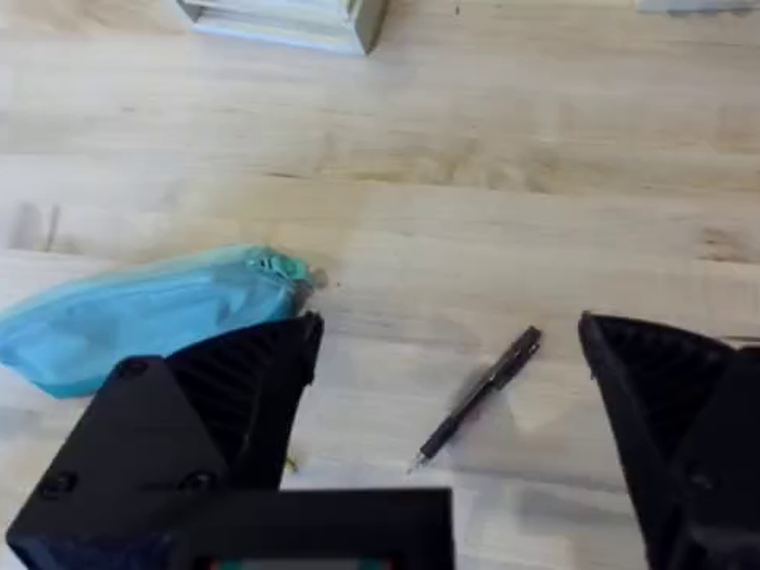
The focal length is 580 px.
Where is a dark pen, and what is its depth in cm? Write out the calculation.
Location: (477, 395)
Edge pixels: (408, 472), (539, 332)
Apparent size = √((539 - 408)² + (472 - 332)²) = 192 px
Actual size ≈ 14.8 cm
Distance from the camera = focal length × actual size / apparent size = 580 × 14.8 / 192 = 44.7 cm
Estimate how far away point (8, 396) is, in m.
0.504
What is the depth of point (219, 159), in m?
0.532
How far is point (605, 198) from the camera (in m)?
0.474
